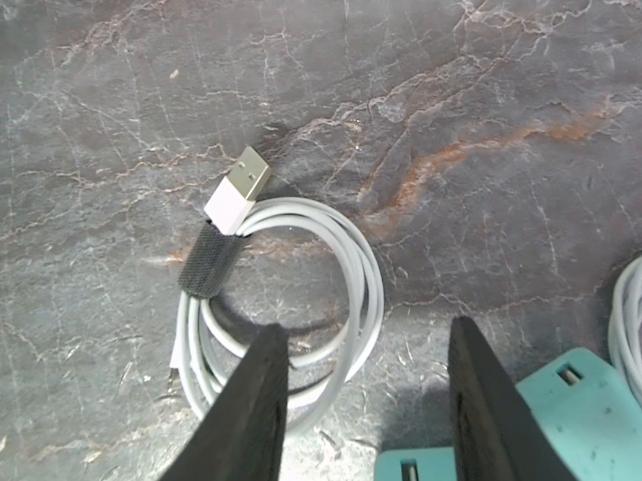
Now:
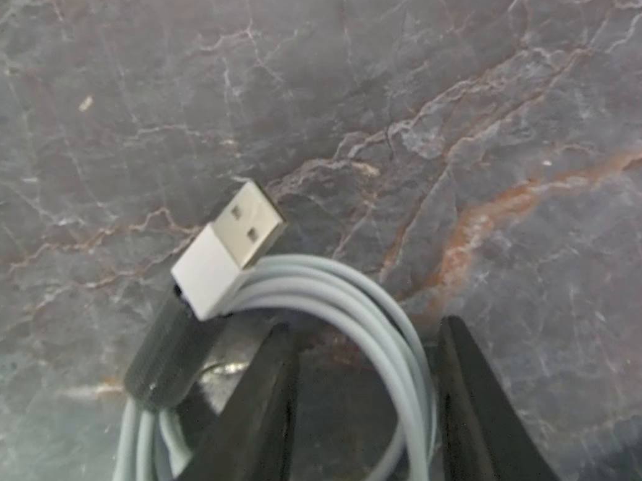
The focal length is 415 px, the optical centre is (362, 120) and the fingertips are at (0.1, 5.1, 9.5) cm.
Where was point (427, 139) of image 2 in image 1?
[394, 110]
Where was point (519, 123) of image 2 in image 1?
[456, 103]
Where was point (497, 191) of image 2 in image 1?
[439, 147]
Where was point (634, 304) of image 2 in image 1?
[527, 228]
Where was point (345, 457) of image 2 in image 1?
[326, 316]
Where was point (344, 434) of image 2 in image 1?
[327, 300]
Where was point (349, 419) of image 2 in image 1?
[330, 290]
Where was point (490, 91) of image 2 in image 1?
[438, 81]
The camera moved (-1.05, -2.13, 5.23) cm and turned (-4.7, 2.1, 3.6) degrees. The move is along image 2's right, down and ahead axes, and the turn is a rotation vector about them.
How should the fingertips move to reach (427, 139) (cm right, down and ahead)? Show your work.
Same point in image 1: (394, 110)
Lens distortion: small
Corrected for the turn = (394, 110) rotated by (4.7, -2.1, -3.6) degrees = (377, 74)
Disparity in y = 74 − 139 = -65 px
Pixels from centre = 74 − 120 = -46 px
Depth = (focal length × move down − pixels from centre × move ahead) / disparity = (415 × (-2.13) − (-46) × 5.23) / (-65) = (-883.95 − (-240.58)) / (-65) = -643.37 / (-65) = 9.9 cm
Right of the camera = (x − centre x) × depth / focal length = (427 − 362) × 9.9 / 415 = 1.6 cm
Down from the camera = (y − centre y) × depth / focal length = (139 − 120) × 9.9 / 415 = 0.5 cm
Offset = (right, down, depth) − fingertips = (1.6, 0.5, 9.9) − (0.1, 5.1, 9.5) = (1.5, -4.6, 0.4) cm
Between the fingers? no
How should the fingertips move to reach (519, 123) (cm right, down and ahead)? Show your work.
Same point in image 1: (456, 103)
Lens distortion: small
Corrected for the turn = (456, 103) rotated by (4.7, -2.1, -3.6) degrees = (438, 64)
Disparity in x = 438 − 519 = -81 px
Pixels from centre = 438 − 362 = 76 px
Depth = (focal length × move right − pixels from centre × move ahead) / disparity = (415 × (-1.05) − 76 × 5.23) / (-81) = (-435.75 − 397.48) / (-81) = -833.23 / (-81) = 10.3 cm
Right of the camera = (x − centre x) × depth / focal length = (519 − 362) × 10.3 / 415 = 3.9 cm
Down from the camera = (y − centre y) × depth / focal length = (123 − 120) × 10.3 / 415 = 0.1 cm
Offset = (right, down, depth) − fingertips = (3.9, 0.1, 10.3) − (0.1, 5.1, 9.5) = (3.8, -5.0, 0.8) cm
Between the fingers? no
